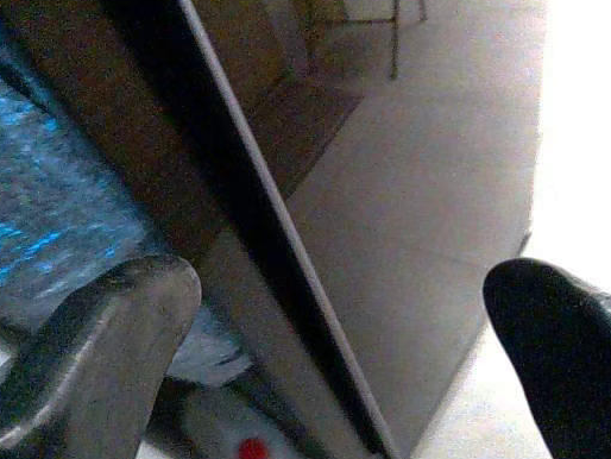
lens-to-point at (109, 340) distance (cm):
7
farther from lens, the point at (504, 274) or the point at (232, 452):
point at (232, 452)
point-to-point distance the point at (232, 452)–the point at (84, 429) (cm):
64
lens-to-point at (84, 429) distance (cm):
6
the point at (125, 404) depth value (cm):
7
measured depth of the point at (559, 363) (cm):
8
